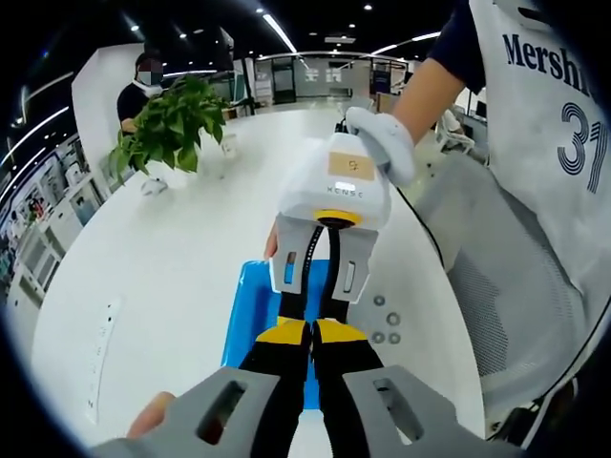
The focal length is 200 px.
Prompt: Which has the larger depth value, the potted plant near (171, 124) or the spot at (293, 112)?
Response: The spot at (293, 112)

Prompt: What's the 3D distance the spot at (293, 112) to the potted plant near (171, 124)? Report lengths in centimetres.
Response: 124.0 centimetres

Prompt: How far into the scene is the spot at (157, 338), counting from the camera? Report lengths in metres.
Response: 0.200 metres

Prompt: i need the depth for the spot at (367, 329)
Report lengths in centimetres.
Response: 22.1 centimetres

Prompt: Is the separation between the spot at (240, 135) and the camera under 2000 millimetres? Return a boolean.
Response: True

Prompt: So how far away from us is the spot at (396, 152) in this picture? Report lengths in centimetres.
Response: 10.6 centimetres

